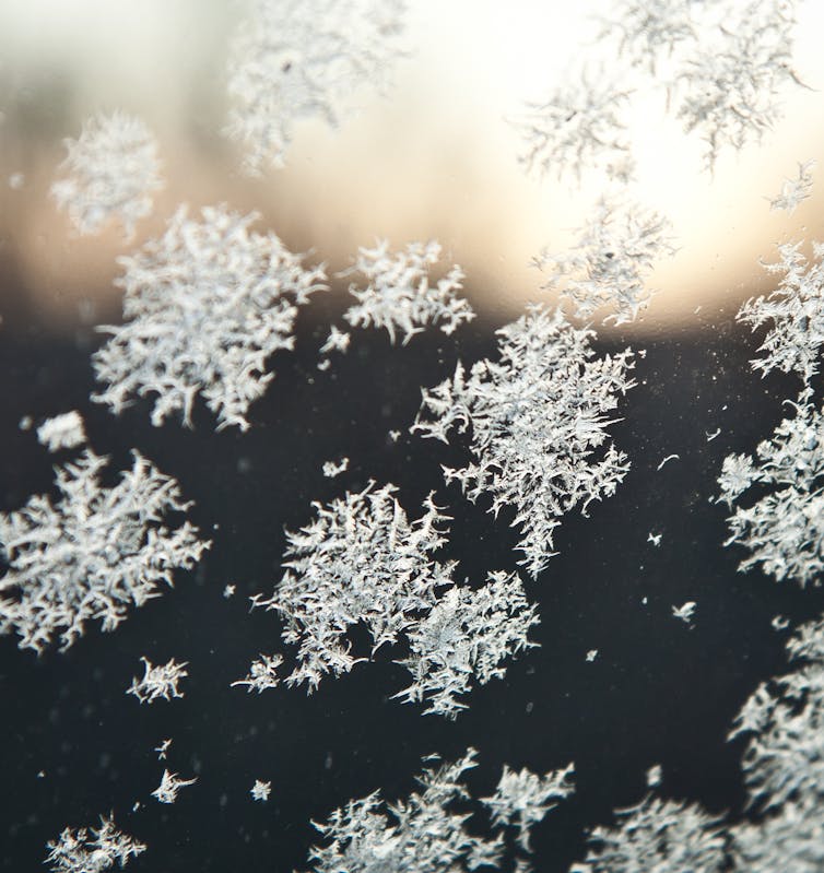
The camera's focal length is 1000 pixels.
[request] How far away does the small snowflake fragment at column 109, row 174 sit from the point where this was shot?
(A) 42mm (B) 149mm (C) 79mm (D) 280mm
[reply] (A)
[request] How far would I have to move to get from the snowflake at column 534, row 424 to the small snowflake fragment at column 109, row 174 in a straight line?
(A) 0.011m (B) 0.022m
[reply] (B)
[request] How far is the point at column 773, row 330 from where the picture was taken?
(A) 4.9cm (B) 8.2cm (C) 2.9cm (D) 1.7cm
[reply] (A)
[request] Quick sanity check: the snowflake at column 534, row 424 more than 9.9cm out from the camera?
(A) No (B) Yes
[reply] (A)
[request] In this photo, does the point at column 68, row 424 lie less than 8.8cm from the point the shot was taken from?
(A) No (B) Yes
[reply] (B)
